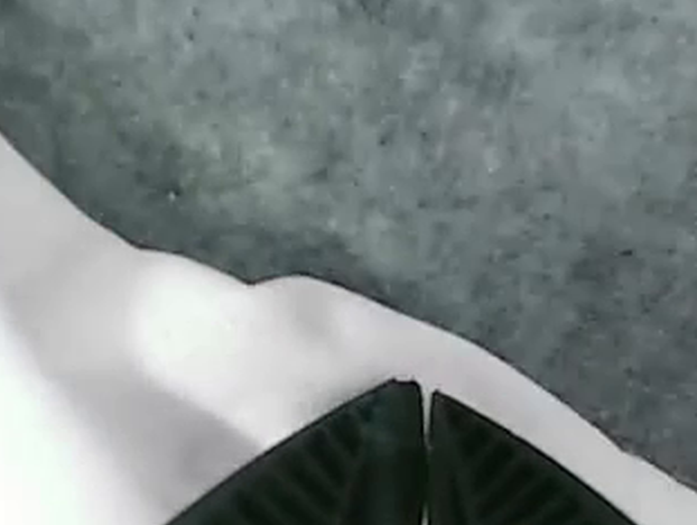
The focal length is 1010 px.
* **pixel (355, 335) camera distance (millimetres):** 126
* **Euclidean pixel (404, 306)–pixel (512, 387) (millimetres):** 18
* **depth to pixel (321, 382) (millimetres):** 125
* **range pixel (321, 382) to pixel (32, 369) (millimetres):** 34
